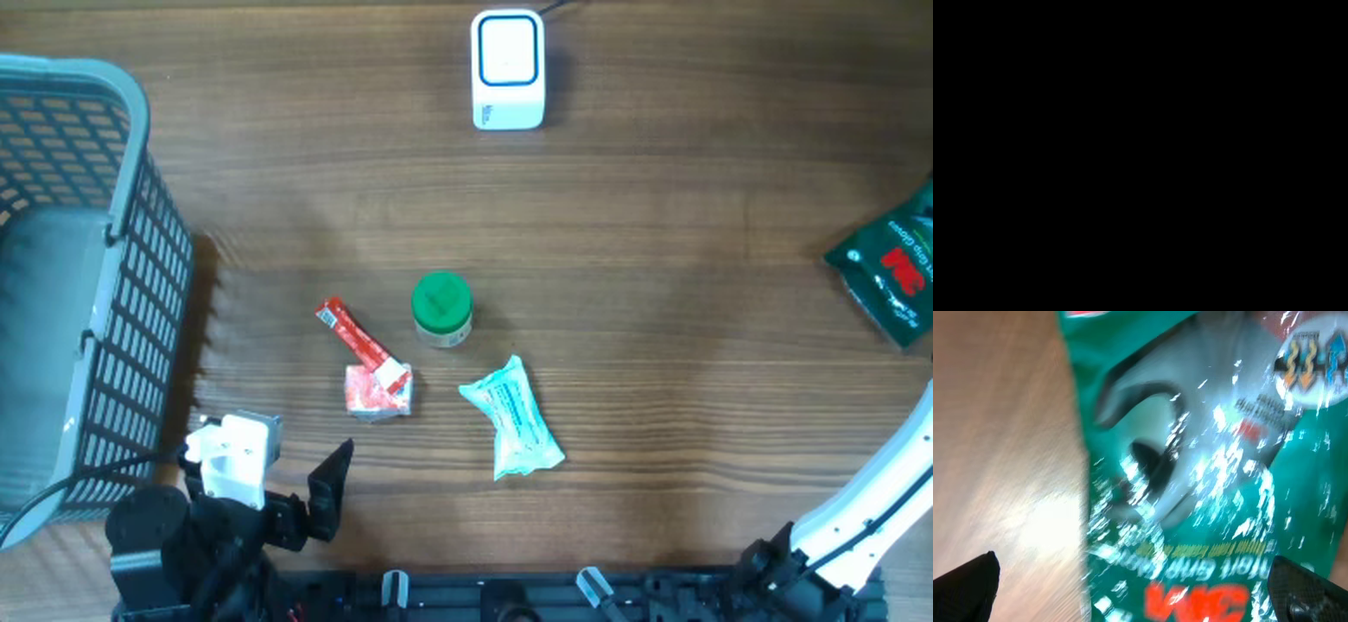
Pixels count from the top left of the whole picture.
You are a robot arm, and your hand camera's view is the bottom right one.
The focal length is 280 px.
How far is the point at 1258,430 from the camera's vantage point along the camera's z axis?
0.12m

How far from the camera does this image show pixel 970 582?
0.08m

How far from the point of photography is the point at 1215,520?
0.470 ft

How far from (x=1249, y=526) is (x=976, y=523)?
19.0 cm

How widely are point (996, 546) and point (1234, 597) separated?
0.564ft

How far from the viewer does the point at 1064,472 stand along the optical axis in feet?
0.56

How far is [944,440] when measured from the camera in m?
0.18

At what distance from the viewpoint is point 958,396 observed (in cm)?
16.8

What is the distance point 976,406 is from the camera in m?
0.17

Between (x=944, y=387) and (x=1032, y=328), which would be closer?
(x=1032, y=328)

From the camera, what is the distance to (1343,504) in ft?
0.43

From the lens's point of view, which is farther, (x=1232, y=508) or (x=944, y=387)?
(x=944, y=387)

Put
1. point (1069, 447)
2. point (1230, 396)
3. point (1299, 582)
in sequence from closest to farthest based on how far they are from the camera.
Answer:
point (1299, 582) < point (1230, 396) < point (1069, 447)

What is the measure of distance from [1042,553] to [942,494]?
87 mm

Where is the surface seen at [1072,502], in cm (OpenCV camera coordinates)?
(-4.3, 2.3, 17.8)

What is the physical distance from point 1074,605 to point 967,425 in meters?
0.15

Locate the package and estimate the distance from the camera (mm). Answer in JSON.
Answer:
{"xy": [1223, 458], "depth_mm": 131}

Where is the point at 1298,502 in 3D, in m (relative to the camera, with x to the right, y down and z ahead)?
(0.074, 0.017, 0.132)
